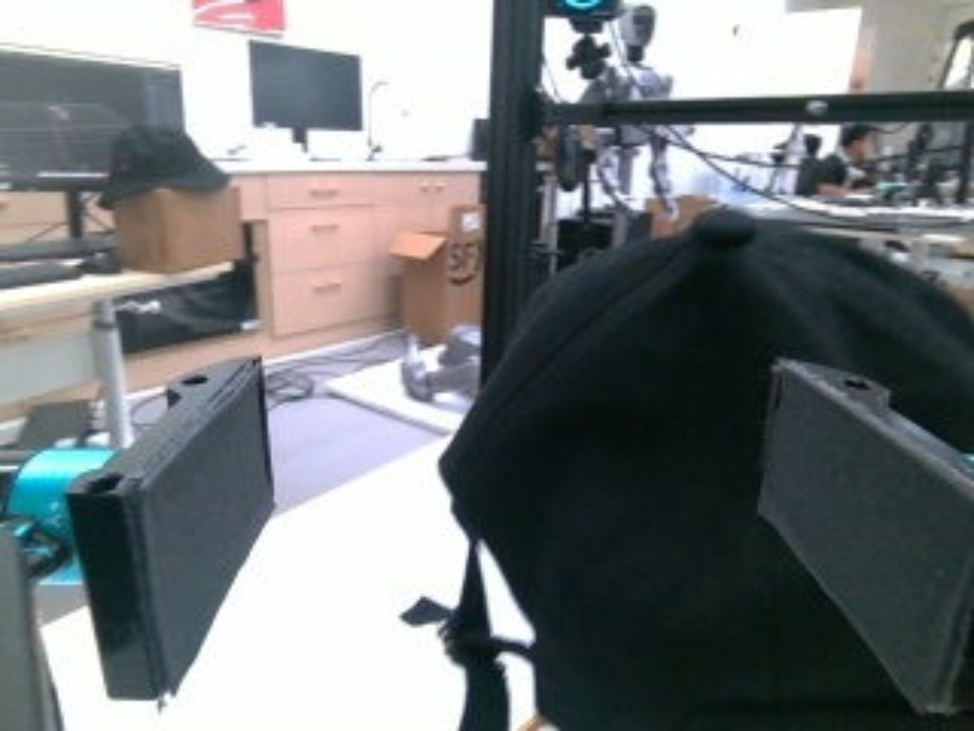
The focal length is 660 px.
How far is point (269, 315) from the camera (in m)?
2.981
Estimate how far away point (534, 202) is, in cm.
142.8
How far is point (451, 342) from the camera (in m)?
2.636
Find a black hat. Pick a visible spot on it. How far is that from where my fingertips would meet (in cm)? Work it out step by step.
Where the fingertips would meet: pixel (507, 408), depth ~ 11.4 cm
Black hat: pixel (156, 159), depth ~ 146.3 cm
Ahead = object depth - fingertip depth = 146.3 - 11.4 = 134.9 cm
Right of the fingertips ~ -66.4 cm
Down from the fingertips ~ -46.4 cm
Total distance = sqrt(ahead**2 + right**2 + down**2) = sqrt(134.9**2 + (-66.4)**2 + (-46.4)**2) = 157.4 cm
